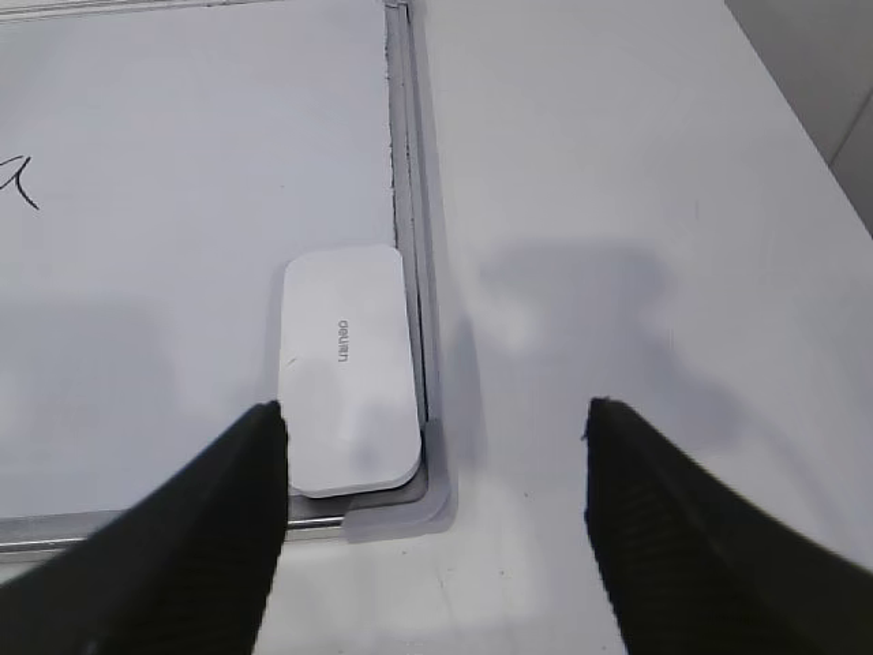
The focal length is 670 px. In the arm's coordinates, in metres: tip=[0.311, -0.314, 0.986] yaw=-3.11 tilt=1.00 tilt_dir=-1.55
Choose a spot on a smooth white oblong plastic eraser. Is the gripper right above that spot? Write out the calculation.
Smooth white oblong plastic eraser: pixel (348, 370)
Where the gripper would land: (425, 606)
Offset right in the image ≈ -0.034 m
Offset up in the image ≈ 0.094 m
Image right, in the arm's axes = (cos(yaw), sin(yaw)) = (cos(-3.11), sin(-3.11)) = (-1.000, -0.032)
Image up, in the arm's axes = (-sin(yaw), cos(yaw)) = (0.032, -1.000)
Move = offset right × image right + offset up × image up = -0.034 × (-1.000, -0.032) + 0.094 × (0.032, -1.000) = (0.037, -0.093) m
Goal = tip + move = (0.311, -0.314) + (0.037, -0.093) = (0.348, -0.407) m
Distance to move = √(0.037² + (-0.093)²) = 0.100 m
Lined up (within 0.02 m)? 0.100 ≥ 0.02, so no
